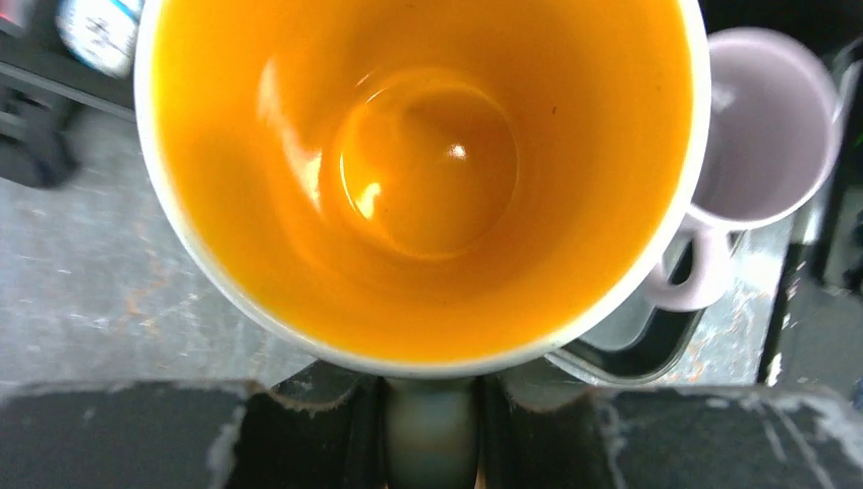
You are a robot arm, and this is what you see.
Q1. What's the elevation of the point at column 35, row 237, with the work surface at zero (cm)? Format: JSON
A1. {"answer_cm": 0.0}

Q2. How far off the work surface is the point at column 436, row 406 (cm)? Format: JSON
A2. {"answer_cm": 18.9}

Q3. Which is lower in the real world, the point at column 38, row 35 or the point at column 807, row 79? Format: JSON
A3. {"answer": "point at column 38, row 35"}

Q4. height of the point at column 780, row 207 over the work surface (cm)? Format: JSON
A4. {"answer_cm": 8.3}

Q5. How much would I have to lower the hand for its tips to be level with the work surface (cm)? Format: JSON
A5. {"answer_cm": 13.0}

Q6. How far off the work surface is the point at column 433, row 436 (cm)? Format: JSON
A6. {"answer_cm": 18.9}

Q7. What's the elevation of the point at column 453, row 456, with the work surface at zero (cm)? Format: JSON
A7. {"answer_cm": 18.8}

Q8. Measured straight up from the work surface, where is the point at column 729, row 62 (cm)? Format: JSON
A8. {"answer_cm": 6.8}

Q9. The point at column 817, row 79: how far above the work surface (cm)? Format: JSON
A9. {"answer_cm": 8.4}

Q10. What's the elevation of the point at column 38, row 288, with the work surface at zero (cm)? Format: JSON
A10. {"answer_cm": 0.0}

